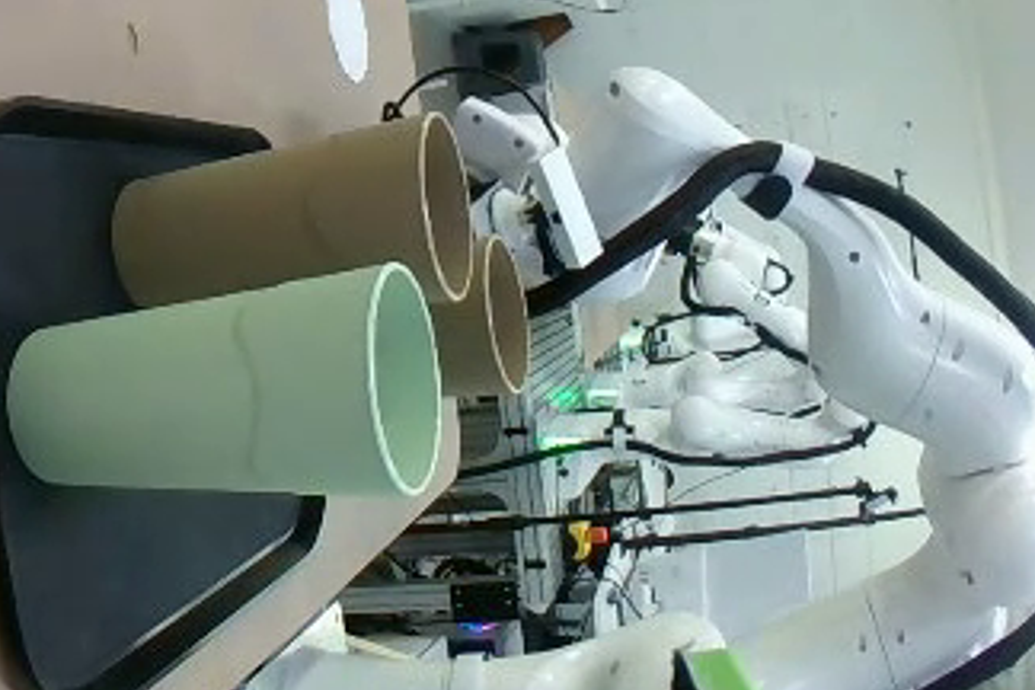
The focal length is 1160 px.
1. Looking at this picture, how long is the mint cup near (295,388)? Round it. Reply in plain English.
The maximum extent of the mint cup near (295,388) is roughly 17 centimeters.
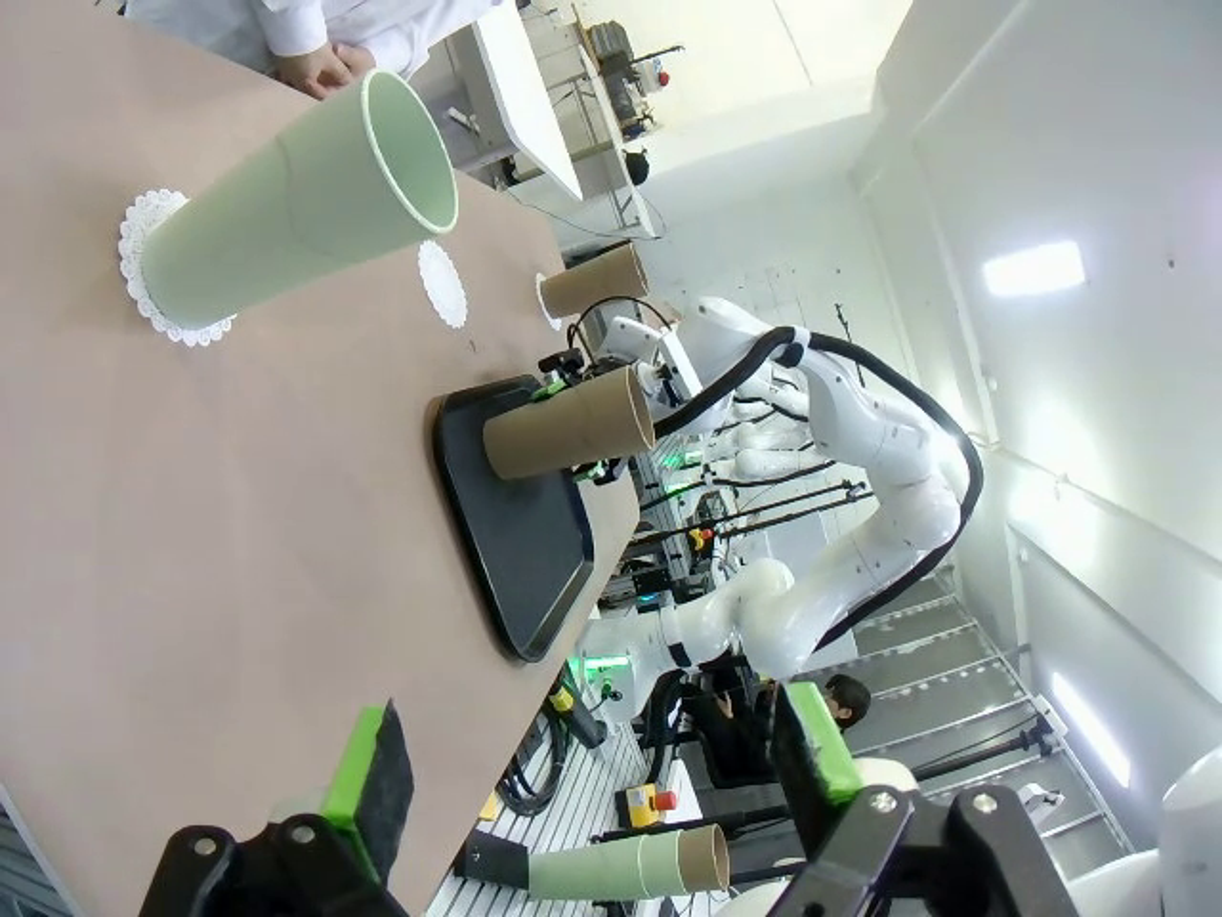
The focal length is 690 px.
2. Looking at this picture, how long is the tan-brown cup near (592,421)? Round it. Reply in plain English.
The maximum extent of the tan-brown cup near (592,421) is roughly 17 centimeters.
